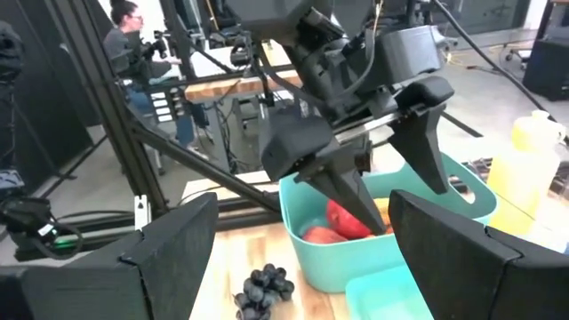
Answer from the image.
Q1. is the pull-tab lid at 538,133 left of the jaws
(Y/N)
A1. N

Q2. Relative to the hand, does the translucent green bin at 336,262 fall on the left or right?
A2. Right, no doubt.

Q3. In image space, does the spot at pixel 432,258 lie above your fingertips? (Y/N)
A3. N.

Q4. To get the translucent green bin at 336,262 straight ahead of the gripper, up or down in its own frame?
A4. It's down.

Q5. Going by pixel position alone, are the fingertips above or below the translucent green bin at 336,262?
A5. The fingertips appear above the translucent green bin at 336,262 in the camera image.

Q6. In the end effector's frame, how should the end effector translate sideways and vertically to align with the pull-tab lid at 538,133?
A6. It's 31.4 cm to the right and 4.2 cm down in the gripper's frame.

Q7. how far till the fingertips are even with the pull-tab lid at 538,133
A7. I'd say 25.5 cm.

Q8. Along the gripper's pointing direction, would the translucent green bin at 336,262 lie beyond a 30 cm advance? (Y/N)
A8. N

